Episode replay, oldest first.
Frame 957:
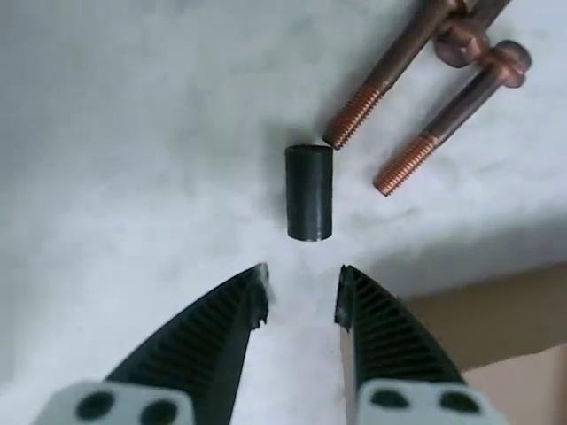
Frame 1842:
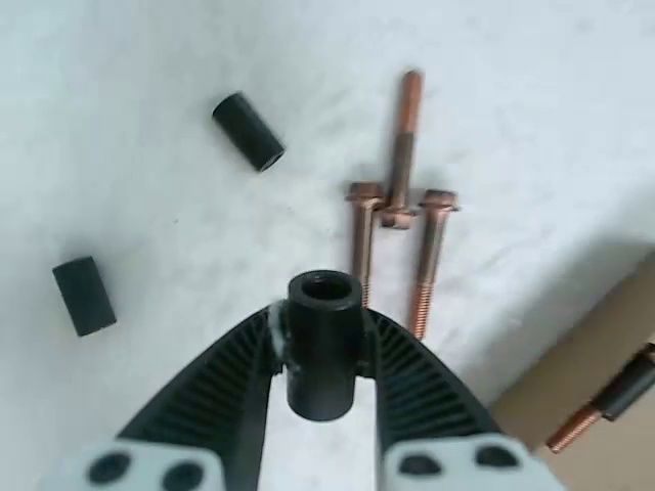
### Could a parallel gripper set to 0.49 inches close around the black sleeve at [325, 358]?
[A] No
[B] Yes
[A] No

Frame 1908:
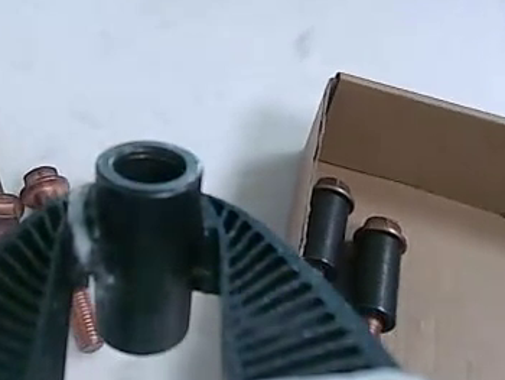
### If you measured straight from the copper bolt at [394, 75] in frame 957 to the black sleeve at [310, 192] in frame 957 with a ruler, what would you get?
2 inches.

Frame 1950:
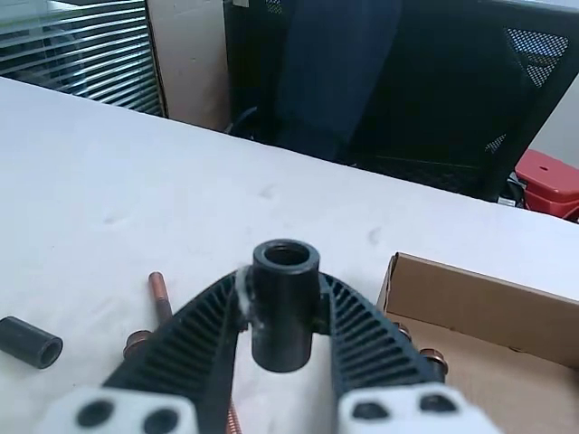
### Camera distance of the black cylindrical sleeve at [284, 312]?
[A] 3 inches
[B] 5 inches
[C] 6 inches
[B] 5 inches

